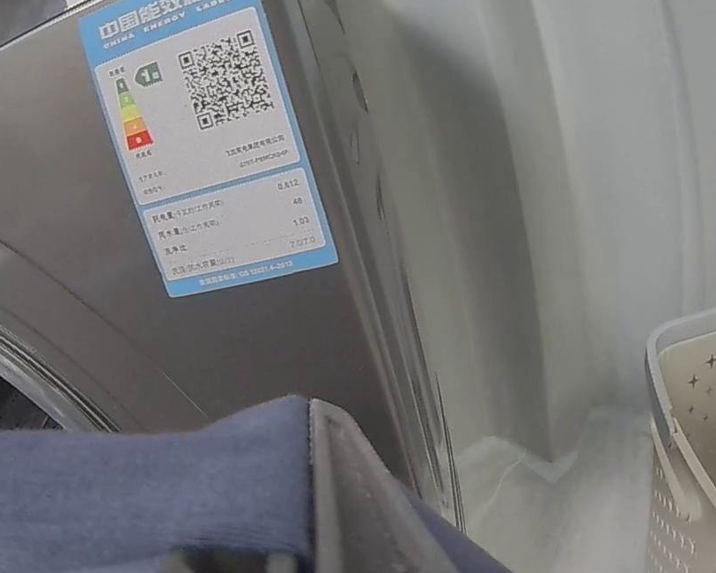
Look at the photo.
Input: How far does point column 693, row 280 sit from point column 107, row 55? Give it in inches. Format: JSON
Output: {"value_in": 35.1}
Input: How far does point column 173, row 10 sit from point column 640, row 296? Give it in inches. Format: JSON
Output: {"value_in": 31.8}
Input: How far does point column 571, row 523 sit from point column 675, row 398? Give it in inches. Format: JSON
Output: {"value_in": 11.4}
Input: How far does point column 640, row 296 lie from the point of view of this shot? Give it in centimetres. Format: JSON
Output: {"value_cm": 72.2}
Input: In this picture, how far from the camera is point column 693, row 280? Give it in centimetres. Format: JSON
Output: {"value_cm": 71.6}
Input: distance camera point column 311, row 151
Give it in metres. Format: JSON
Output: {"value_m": 0.144}
